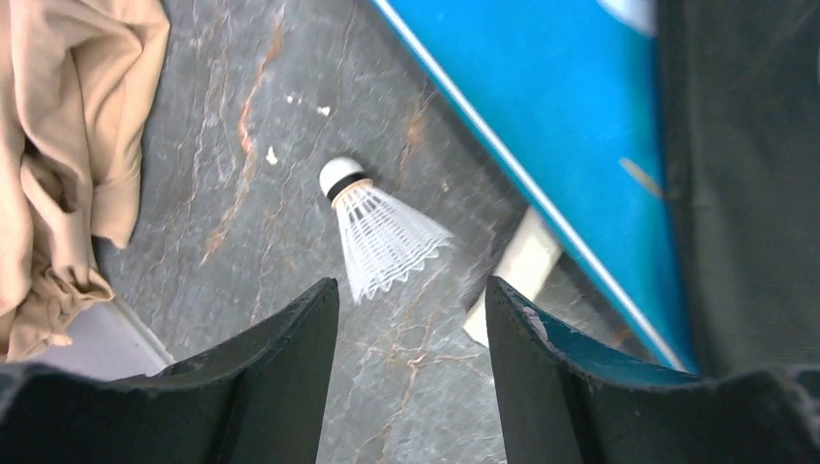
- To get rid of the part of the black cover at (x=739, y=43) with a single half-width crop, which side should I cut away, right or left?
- Right.
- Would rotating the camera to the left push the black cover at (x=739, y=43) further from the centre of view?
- Yes.
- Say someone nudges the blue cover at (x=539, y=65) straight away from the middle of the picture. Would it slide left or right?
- Right.
